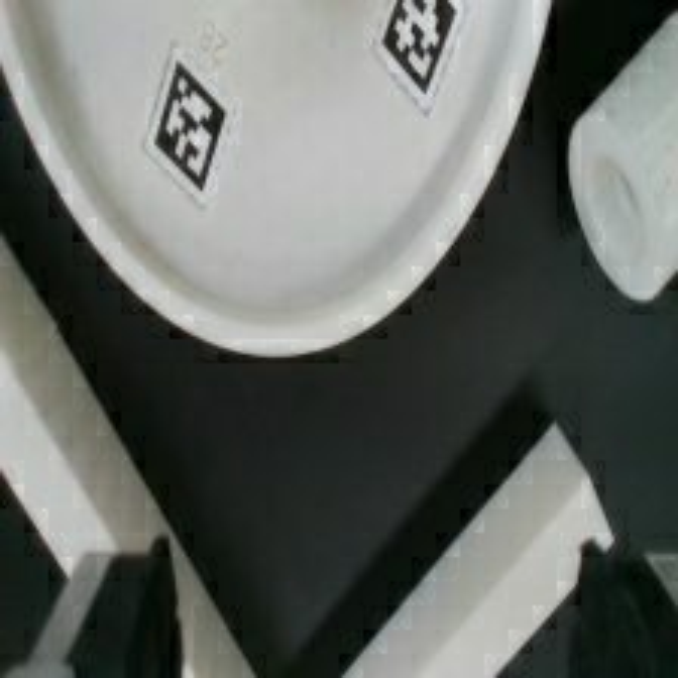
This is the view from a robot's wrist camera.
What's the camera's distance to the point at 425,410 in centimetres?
20.4 centimeters
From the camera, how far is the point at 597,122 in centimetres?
16.7 centimeters
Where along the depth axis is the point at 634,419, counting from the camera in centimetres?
21.0 centimeters
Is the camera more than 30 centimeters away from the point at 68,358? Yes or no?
no
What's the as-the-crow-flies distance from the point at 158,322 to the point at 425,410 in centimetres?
11.2 centimeters
